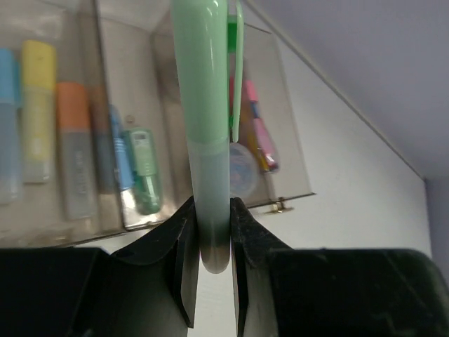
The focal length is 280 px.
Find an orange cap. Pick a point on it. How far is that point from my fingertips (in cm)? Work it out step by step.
Where the fingertips would meet: at (215, 202), depth ≈ 14.9 cm
Orange cap: at (72, 97), depth ≈ 23.5 cm
Forward = object depth − fingertip depth = 23.5 − 14.9 = 8.6 cm
Right of the fingertips ≈ -12.7 cm
Down from the fingertips ≈ -8.1 cm
Straight-line distance = √(forward² + right² + down²) = √(8.6² + (-12.7)² + (-8.1)²) = 17.3 cm
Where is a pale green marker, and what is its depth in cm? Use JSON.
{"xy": [203, 22], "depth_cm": 6.7}
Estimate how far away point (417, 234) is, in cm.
68.8
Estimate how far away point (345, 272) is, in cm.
3.3
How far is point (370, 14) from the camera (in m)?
0.467
